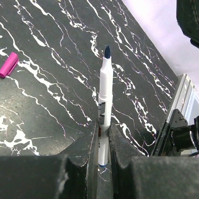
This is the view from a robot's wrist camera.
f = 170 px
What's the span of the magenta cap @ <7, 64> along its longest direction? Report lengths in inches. 1.7 inches
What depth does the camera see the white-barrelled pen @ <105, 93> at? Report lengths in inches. 4.6 inches
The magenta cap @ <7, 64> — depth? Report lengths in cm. 25.0 centimeters
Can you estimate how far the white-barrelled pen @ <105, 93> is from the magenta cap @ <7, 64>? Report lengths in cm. 20.4 centimeters
